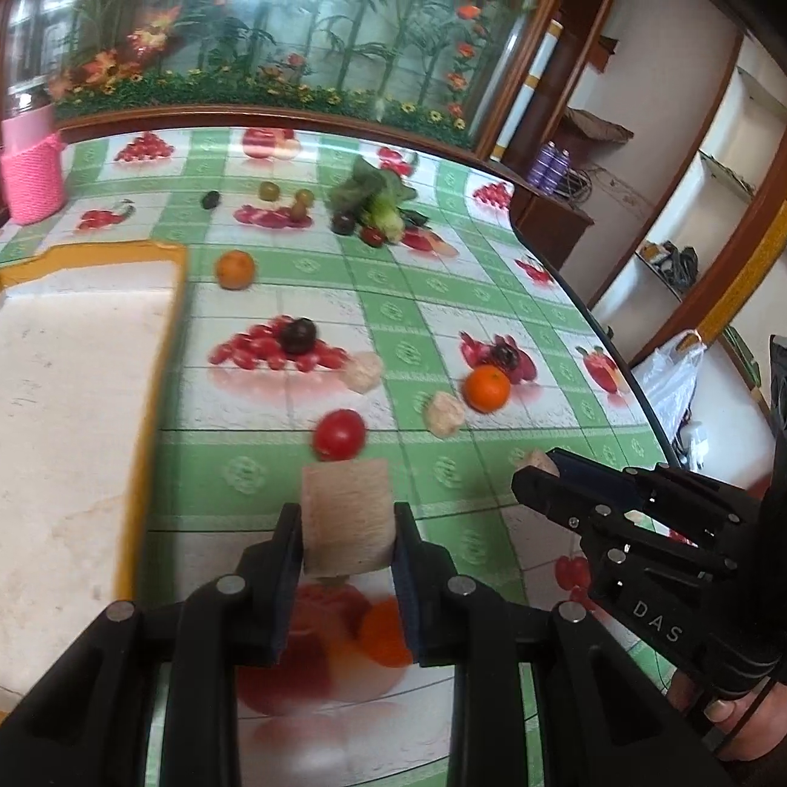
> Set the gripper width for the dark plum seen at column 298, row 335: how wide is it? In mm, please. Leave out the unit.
27
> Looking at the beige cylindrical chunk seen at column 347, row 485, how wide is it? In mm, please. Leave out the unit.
26
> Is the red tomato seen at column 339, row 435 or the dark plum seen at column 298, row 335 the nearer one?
red tomato
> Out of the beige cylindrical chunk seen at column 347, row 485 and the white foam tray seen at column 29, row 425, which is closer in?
beige cylindrical chunk
